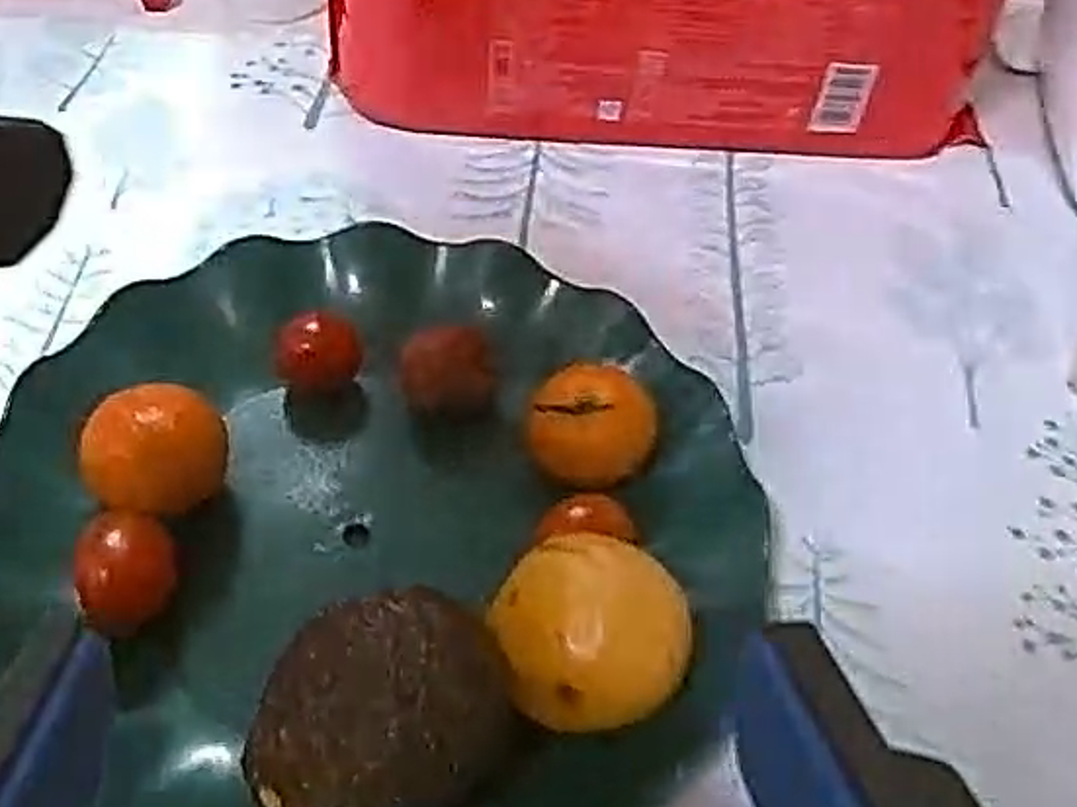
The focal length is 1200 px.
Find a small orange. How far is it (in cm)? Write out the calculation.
Pixel: (587, 424)
Edge pixels: (527, 420), (658, 431)
Apparent span = √((658 - 527)² + (431 - 420)²) = 131 px
Physical span ≈ 4.0 cm
Depth = focal length × physical span / apparent span = 1200 × 4.0 / 131 = 36.6 cm
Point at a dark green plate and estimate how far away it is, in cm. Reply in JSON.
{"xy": [346, 495], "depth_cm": 37.6}
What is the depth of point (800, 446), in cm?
40.0
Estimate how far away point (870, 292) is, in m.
0.453
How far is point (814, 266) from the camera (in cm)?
46.4
